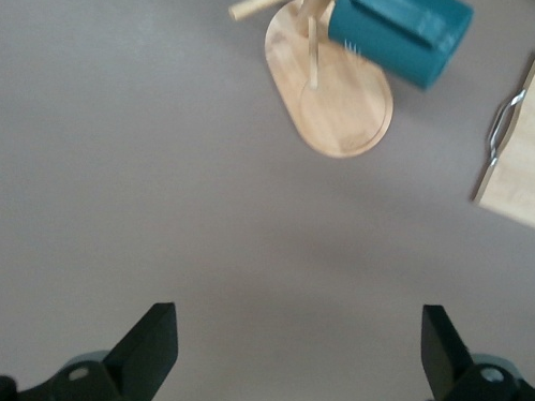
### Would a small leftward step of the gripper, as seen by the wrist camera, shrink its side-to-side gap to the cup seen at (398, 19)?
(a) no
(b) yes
a

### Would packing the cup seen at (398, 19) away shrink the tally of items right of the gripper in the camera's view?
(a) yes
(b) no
a

